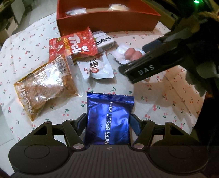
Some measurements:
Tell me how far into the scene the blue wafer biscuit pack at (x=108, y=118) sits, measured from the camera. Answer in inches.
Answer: about 5.7 in
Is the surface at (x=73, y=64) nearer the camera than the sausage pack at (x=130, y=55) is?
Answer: yes
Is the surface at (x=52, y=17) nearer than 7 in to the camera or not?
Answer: no
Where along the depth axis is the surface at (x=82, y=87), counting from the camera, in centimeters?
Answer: about 17.9 cm
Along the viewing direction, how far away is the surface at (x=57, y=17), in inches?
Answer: about 6.0 in
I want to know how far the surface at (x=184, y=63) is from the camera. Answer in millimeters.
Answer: about 94 mm
